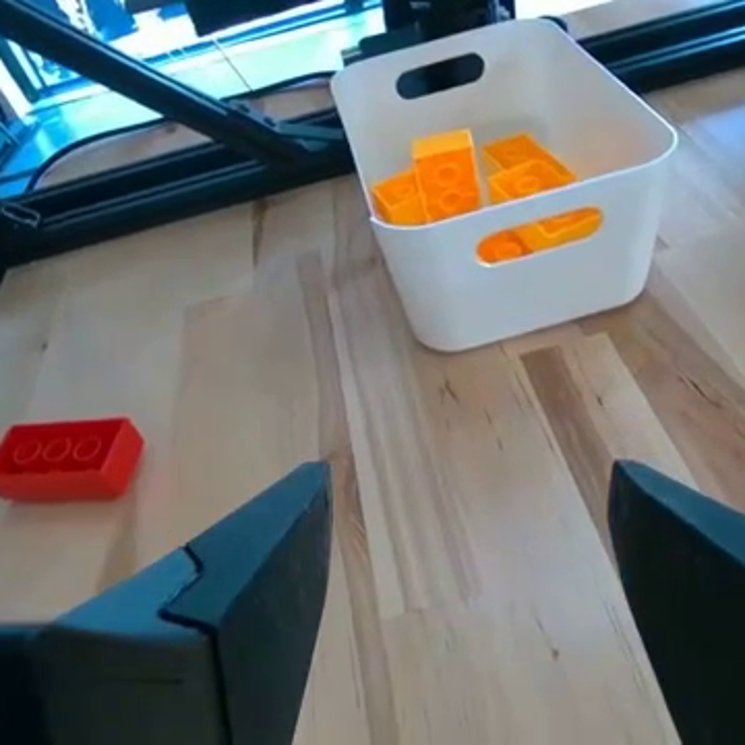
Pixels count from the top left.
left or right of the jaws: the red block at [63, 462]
Looks like left.
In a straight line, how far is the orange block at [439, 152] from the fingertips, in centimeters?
The orange block at [439, 152] is 27.2 centimeters away.
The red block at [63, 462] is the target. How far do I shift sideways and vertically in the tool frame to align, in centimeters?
It's 17.3 centimeters left and 9.0 centimeters down.
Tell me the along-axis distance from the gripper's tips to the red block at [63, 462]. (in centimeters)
The red block at [63, 462]: 17.7 centimeters.
